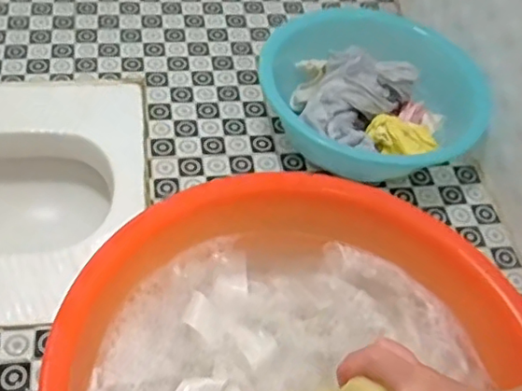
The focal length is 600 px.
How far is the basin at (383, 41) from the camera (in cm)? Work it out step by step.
Edge pixels: (261, 90), (491, 90)
Physical size ≈ 31.8 cm
Size in the image = 491 - 261 = 230 px
Depth = focal length × physical size / size in the image = 600 × 31.8 / 230 = 83.0 cm
